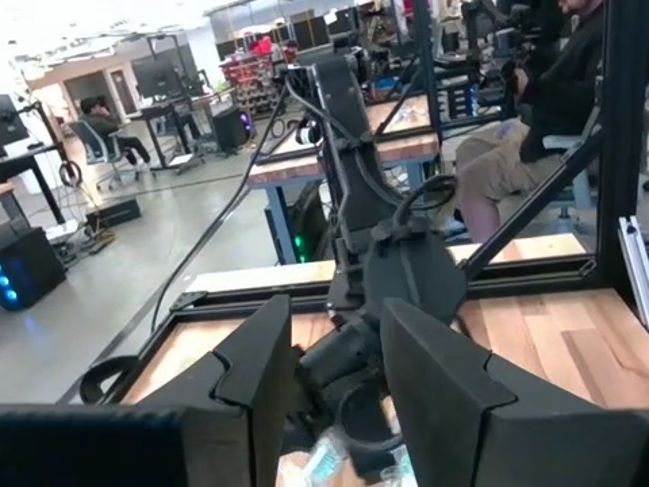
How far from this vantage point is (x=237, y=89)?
5.296 metres

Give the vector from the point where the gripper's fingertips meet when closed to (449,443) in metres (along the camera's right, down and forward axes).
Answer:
(0.017, 0.012, -0.039)

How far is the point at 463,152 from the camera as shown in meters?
2.080

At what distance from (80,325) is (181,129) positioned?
3.217 metres

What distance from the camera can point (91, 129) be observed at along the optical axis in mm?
4592

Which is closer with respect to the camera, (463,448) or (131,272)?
(463,448)

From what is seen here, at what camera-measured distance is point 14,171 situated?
3.464m

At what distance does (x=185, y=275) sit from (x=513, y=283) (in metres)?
2.803

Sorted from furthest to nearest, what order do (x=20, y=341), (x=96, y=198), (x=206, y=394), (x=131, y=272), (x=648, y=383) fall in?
(x=96, y=198) > (x=131, y=272) > (x=20, y=341) > (x=648, y=383) > (x=206, y=394)

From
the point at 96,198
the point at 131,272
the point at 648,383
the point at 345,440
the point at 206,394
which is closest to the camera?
the point at 206,394

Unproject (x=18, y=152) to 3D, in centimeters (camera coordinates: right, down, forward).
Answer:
(-263.5, -78.6, 357.7)

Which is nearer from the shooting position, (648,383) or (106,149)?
(648,383)

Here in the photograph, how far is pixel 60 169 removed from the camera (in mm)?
4050

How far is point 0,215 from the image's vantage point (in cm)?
341.9

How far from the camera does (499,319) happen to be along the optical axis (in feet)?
2.145

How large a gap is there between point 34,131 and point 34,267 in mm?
1396

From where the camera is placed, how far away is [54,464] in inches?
1.36

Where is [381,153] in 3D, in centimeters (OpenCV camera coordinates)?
(21.6, -34.3, 169.2)

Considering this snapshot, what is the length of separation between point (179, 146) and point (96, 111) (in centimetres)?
106.0

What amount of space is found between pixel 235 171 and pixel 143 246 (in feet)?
5.679

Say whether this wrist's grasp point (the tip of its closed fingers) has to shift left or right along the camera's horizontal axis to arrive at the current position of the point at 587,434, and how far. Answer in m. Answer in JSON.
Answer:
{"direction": "right", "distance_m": 0.022}

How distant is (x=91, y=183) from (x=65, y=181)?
0.521m

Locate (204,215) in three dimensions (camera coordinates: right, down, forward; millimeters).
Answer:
(-1171, -270, 4206)

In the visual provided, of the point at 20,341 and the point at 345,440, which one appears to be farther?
the point at 20,341

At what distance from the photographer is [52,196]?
12.907 feet

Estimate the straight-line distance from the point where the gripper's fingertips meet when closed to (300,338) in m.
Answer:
0.618

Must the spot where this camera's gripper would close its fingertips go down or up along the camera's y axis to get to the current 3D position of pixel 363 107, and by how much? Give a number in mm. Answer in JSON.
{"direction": "up", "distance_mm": 152}
